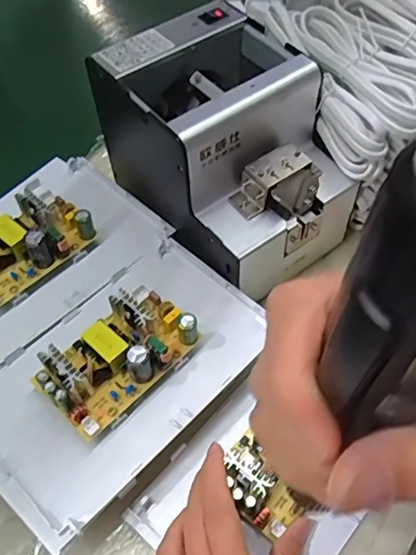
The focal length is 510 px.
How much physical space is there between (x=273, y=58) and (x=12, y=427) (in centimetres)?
32.4

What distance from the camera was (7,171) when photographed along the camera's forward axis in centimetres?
125.8

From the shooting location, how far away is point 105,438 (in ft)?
1.047

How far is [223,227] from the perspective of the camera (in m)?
0.374

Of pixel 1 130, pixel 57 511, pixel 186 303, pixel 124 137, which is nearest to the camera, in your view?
pixel 57 511

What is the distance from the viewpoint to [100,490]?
30.2cm

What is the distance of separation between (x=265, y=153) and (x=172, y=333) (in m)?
0.157

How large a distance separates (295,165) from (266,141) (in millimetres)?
32

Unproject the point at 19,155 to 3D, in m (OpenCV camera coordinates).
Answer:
(-0.441, -0.286, 1.240)

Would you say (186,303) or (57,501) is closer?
(57,501)

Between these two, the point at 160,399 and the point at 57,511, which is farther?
the point at 160,399

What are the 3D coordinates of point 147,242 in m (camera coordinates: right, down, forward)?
(-0.048, -0.028, 0.411)

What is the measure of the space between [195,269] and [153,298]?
4.7 centimetres

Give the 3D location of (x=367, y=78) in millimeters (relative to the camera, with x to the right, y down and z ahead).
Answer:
(115, -143, 376)

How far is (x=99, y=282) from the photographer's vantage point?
0.389 meters

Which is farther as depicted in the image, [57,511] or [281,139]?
[281,139]

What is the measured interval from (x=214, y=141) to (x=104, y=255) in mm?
125

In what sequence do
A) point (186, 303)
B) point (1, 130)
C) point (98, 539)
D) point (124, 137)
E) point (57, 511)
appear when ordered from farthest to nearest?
point (1, 130)
point (124, 137)
point (186, 303)
point (98, 539)
point (57, 511)

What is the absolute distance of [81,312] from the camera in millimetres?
374

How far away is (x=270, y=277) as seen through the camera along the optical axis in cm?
42.8

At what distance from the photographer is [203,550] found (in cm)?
27.2

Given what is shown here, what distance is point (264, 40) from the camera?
0.402 m

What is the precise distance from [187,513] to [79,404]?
9.2cm
